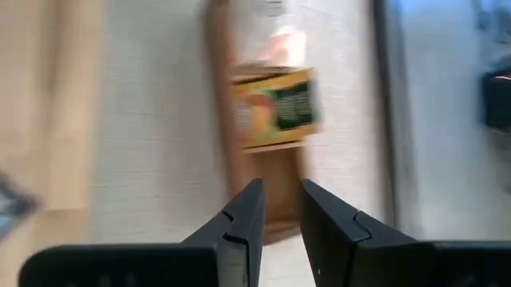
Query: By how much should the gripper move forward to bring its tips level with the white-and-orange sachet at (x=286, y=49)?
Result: Approx. 16.0 cm.
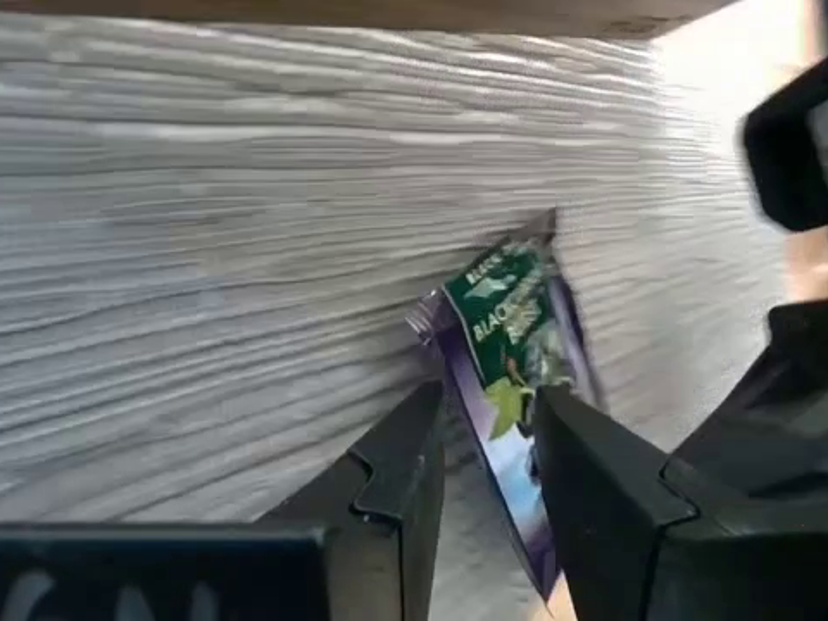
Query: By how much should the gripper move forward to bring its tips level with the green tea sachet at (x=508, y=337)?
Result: Approx. 2.2 cm.
